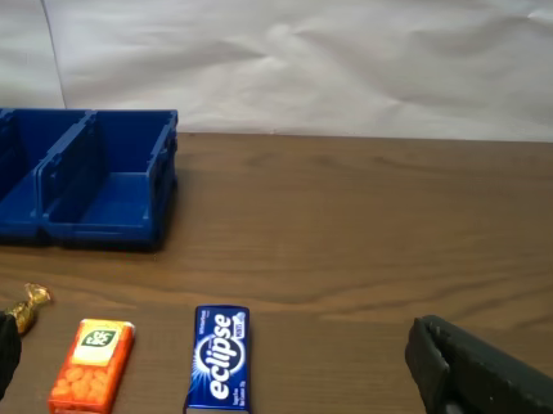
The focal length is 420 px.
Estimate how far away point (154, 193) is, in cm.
37.3
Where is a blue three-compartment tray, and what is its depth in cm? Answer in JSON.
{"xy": [10, 189], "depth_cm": 48.1}
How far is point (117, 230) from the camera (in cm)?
36.5
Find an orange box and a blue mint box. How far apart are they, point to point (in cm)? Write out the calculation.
Orange box: pixel (85, 387), depth ≈ 25.3 cm
Blue mint box: pixel (220, 376), depth ≈ 25.1 cm
Difference in the image plane ≈ 8.2 cm
Depth difference = 25.3 - 25.1 = 0.2 cm
Distance = √(difference in the image plane² + depth difference²) = √(8.2² + 0.2²) = 8.2 cm
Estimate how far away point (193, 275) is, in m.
0.361
